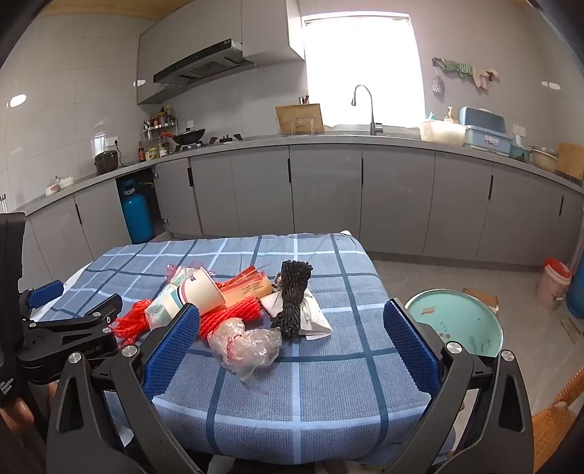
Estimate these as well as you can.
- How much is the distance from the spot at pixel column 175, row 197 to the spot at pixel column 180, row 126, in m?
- ~0.963 metres
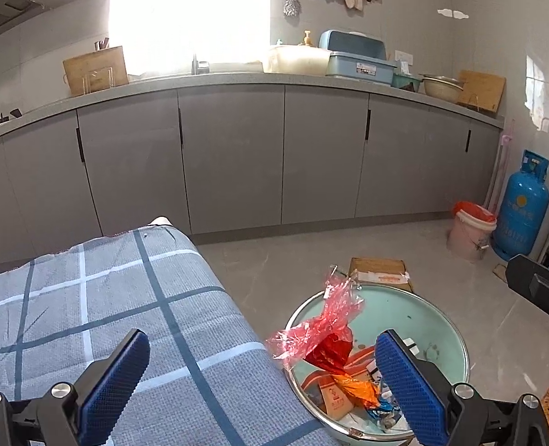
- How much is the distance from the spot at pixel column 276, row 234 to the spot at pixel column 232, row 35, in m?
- ~1.171 metres
